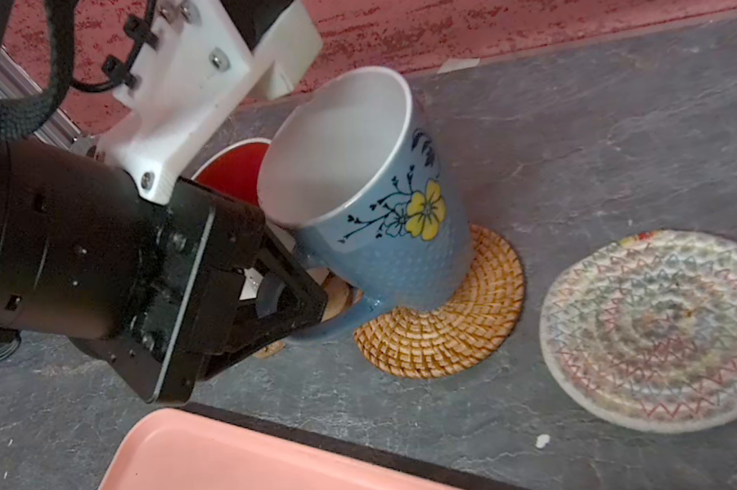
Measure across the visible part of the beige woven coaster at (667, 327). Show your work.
True size ≈ 10.3 cm
Edge pixels: (669, 229), (669, 434)
Apparent size = 434 − 229 = 205 px
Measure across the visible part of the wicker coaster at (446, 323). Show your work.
True size ≈ 10.0 cm
Edge pixels: (389, 373), (519, 256)
Apparent size = √((519 − 389)² + (373 − 256)²) = 175 px
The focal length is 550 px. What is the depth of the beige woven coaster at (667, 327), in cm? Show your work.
Depth = focal length × true size / apparent size = 550 × 10.3 / 205 = 27.6 cm
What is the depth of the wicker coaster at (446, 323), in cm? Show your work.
Depth = focal length × true size / apparent size = 550 × 10.0 / 175 = 31.4 cm
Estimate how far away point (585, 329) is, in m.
0.282
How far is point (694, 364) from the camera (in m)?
0.250
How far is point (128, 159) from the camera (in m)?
0.186
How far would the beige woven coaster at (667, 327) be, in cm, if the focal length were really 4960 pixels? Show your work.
Depth = focal length × true size / apparent size = 4960 × 10.3 / 205 = 249.2 cm
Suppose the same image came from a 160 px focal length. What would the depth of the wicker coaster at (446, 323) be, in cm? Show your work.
Depth = focal length × true size / apparent size = 160 × 10.0 / 175 = 9.1 cm
